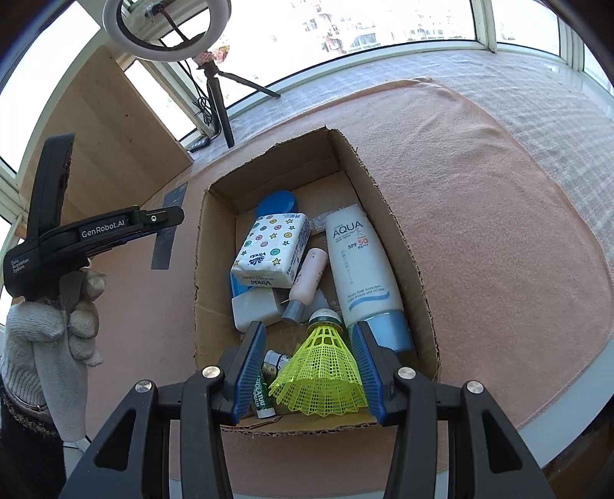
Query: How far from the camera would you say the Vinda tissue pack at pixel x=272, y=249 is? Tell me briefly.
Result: Approximately 20.0 cm.
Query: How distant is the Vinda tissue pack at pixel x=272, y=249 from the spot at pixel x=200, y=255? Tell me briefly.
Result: Looks like 7.7 cm.
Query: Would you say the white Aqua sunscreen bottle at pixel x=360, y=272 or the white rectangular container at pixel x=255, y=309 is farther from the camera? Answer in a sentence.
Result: The white rectangular container is the more distant one.
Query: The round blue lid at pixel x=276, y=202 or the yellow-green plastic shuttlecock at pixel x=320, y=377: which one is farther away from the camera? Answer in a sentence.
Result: The round blue lid lies farther out.
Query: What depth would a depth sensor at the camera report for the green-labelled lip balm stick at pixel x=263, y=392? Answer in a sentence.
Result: The depth is 18.2 cm.
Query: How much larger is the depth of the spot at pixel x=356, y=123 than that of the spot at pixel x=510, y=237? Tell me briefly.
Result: 14.1 cm more distance.
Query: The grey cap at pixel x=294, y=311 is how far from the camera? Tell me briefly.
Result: Depth: 18.4 cm.
